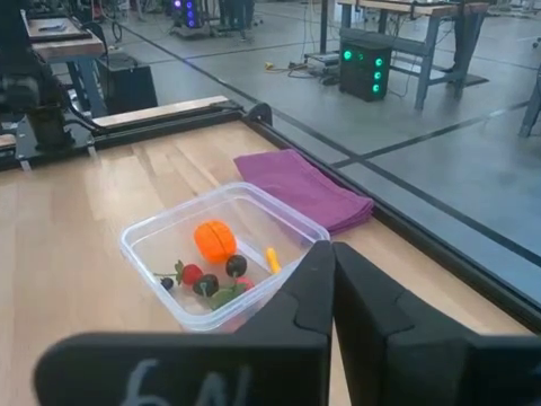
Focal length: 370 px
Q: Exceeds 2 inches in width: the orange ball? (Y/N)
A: N
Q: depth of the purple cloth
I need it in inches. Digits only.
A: 23.6
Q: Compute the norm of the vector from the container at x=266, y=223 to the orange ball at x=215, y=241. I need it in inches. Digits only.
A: 2.7
